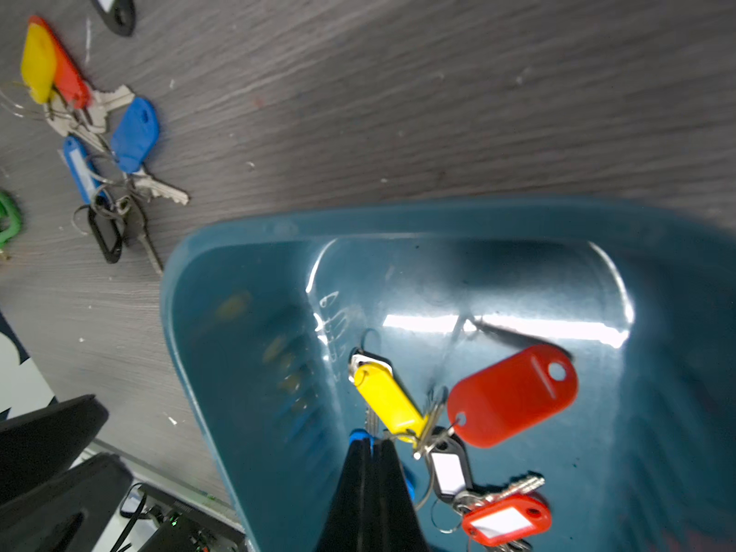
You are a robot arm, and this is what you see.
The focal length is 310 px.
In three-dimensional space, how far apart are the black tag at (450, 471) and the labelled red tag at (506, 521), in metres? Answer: About 0.04 m.
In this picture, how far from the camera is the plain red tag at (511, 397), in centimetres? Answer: About 12 cm.
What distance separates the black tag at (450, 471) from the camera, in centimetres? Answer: About 17 cm.
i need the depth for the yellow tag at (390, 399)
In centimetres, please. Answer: About 16 cm.
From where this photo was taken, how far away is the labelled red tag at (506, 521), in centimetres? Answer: About 16 cm.
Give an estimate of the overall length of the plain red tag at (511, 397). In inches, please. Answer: About 2 in.
